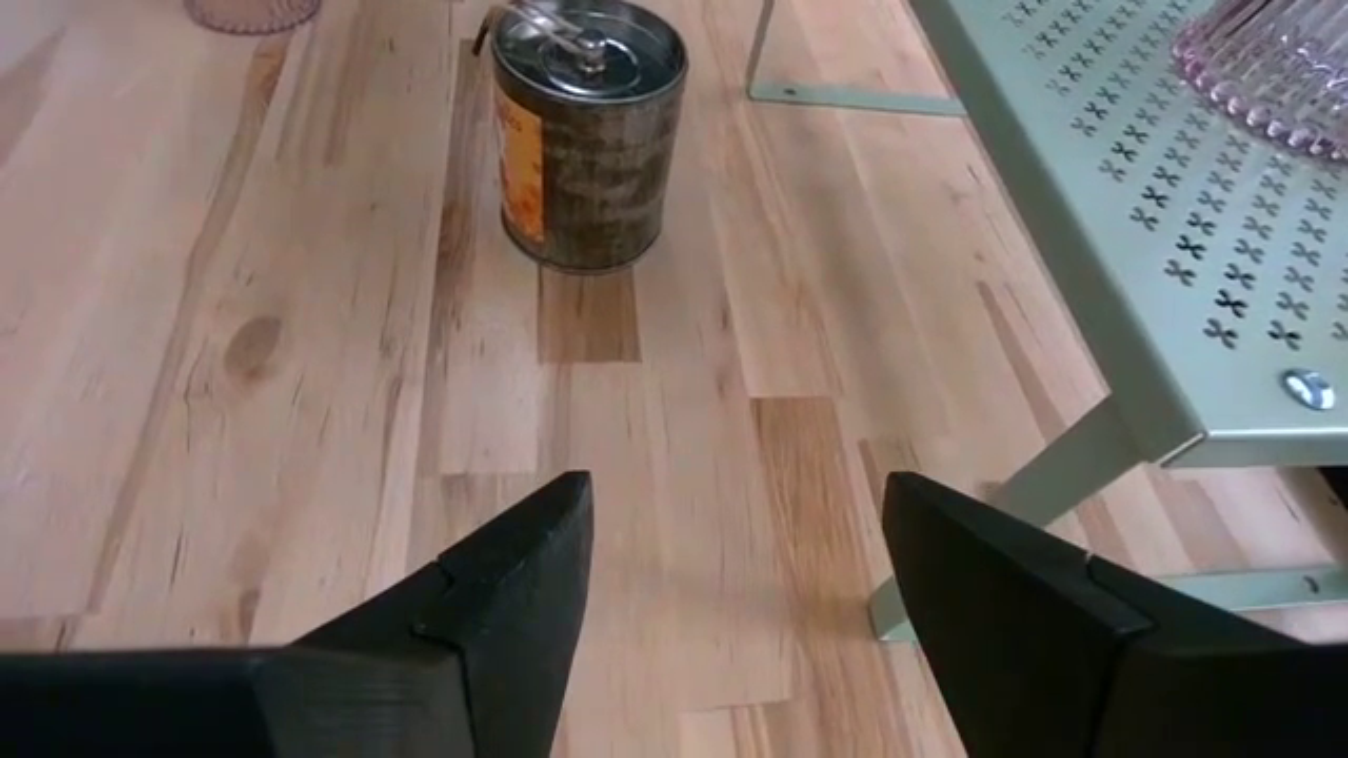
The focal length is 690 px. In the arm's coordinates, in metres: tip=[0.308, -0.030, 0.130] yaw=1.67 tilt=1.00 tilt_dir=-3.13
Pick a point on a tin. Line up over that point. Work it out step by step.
Tin: at (586, 53)
Going straight down, the gripper lands at: (663, 690)
Error right in the picture ≈ -0.045 m
Error up in the picture ≈ 0.203 m
Picture right, in the arm's axes = (cos(yaw), sin(yaw)) = (cos(1.67), sin(1.67)) = (-0.099, 0.995)
Picture up, in the arm's axes = (-sin(yaw), cos(yaw)) = (-0.995, -0.099)
Move = error right * picture right + error up * picture up = -0.045 * (-0.099, 0.995) + 0.203 * (-0.995, -0.099) = (-0.198, -0.065) m
Goal = tip + move = (0.308, -0.030) + (-0.198, -0.065) = (0.110, -0.095) m
Distance to move = sqrt((-0.198)^2 + (-0.065)^2) = 0.208 m
Already lined up (within 0.02 m)? 0.208 >= 0.02, so no
